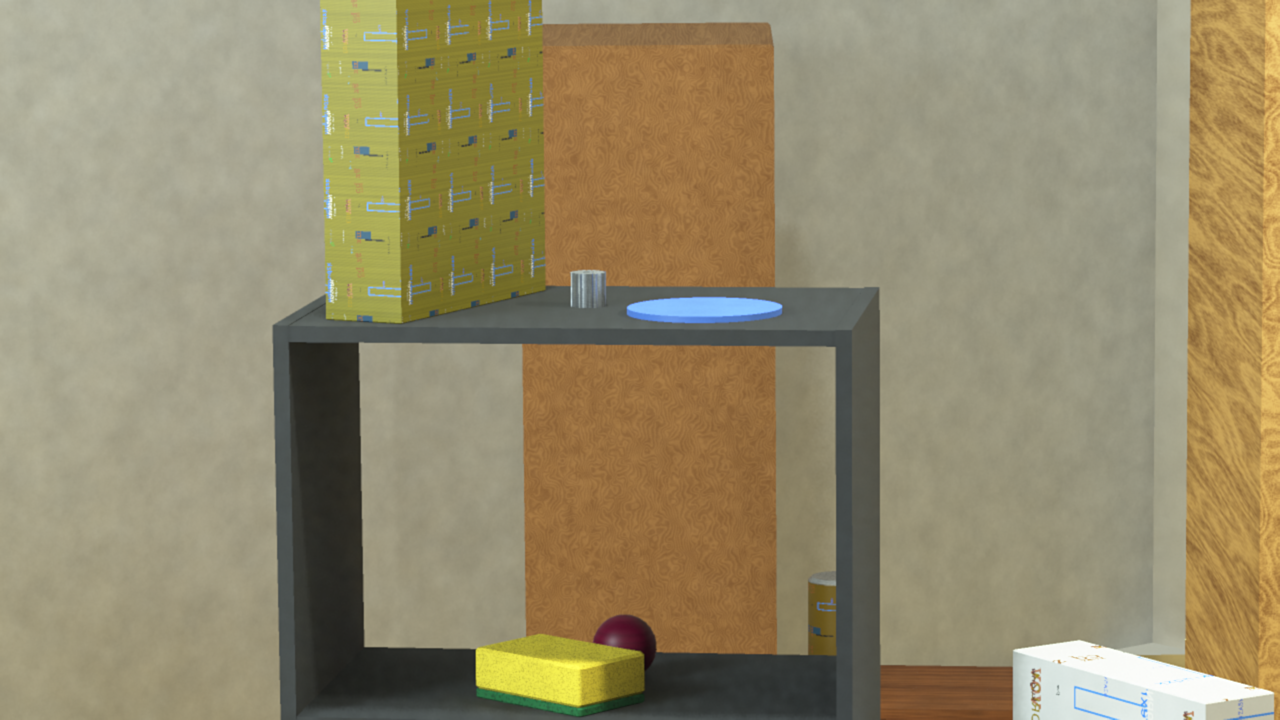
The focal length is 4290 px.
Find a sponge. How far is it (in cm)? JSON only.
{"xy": [560, 675], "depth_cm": 274.5}
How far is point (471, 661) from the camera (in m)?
2.92
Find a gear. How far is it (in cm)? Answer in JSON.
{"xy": [588, 289], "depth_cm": 279.0}
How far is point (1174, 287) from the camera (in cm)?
728.5
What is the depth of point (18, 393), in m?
5.94
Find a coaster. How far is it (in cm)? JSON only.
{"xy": [704, 310], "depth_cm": 274.1}
